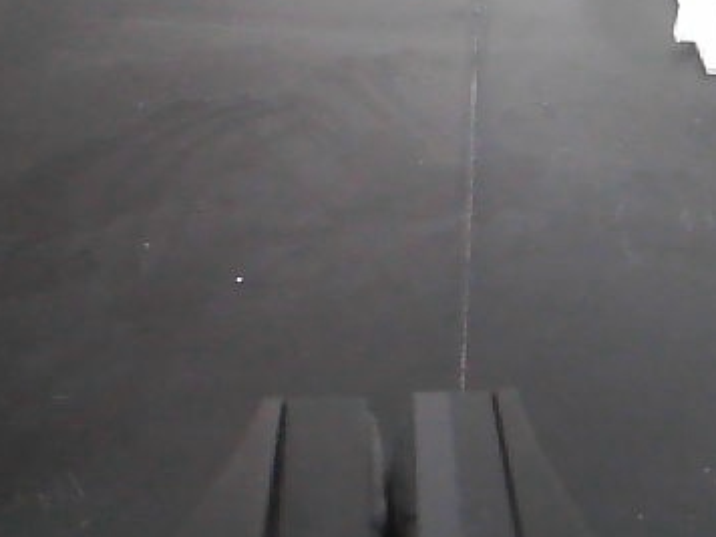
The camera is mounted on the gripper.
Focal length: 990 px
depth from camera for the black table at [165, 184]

approx. 18.3 inches

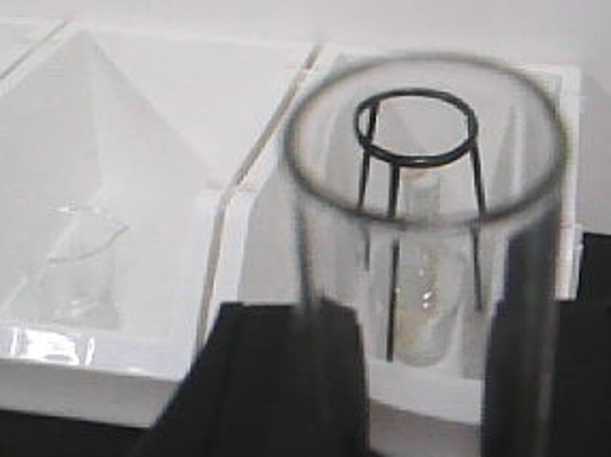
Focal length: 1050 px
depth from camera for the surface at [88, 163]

approx. 26.5 inches

